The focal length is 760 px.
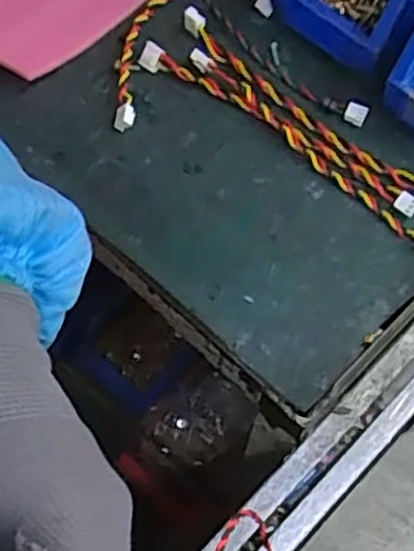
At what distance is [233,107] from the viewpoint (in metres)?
0.58

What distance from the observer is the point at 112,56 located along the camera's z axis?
60.5cm

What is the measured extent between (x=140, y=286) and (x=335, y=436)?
6.50 inches

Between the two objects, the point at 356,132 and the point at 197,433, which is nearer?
the point at 356,132

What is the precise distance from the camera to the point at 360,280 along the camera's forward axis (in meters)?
0.51

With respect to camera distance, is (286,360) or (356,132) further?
(356,132)

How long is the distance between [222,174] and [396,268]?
140 millimetres

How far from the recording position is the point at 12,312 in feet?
0.92

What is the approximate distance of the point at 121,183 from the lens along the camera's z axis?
544 mm

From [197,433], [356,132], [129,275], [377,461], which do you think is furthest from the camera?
[197,433]

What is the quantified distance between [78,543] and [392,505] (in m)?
0.28

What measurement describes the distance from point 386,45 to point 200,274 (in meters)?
0.22

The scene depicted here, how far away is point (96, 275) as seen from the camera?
0.90 meters

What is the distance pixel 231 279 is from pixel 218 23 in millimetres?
220

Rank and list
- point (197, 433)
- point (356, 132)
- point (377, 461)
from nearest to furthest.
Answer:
point (377, 461)
point (356, 132)
point (197, 433)

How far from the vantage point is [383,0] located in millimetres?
615

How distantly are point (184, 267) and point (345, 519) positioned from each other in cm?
19.6

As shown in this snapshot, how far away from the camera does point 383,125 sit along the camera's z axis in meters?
0.57

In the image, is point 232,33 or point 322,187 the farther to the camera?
point 232,33

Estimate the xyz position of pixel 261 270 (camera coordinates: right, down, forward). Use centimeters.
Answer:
(3.7, -0.3, 51.8)

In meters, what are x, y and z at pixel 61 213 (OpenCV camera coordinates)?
(-0.057, -0.024, 0.306)

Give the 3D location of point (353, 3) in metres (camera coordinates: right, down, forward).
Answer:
(0.115, -0.210, 0.618)

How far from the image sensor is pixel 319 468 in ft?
1.57
